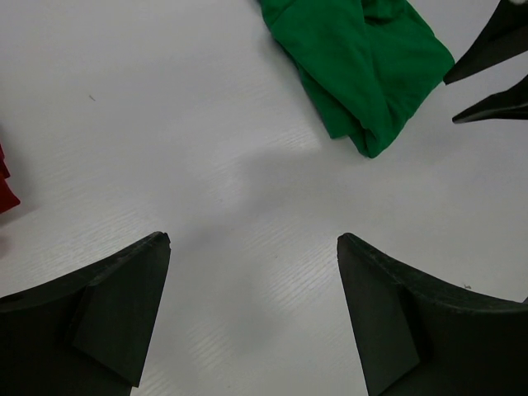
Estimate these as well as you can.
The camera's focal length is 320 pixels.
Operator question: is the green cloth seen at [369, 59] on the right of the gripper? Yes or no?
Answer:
yes
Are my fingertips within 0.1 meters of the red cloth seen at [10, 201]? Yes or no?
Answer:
no
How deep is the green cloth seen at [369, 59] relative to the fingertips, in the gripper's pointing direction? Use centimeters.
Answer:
27
